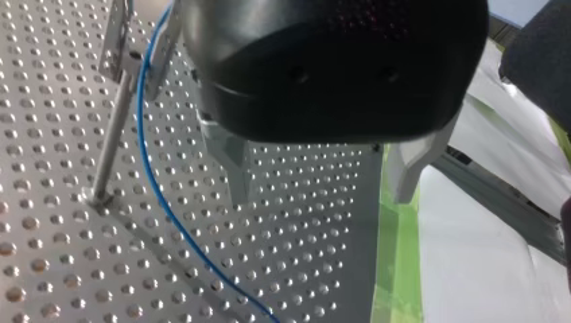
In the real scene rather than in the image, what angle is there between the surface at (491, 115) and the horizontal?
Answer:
Approx. 3°
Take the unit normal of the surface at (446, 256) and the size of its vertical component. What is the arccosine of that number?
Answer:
Approx. 2°
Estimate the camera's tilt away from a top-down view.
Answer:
Approx. 49°
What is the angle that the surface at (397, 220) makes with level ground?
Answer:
Approx. 0°
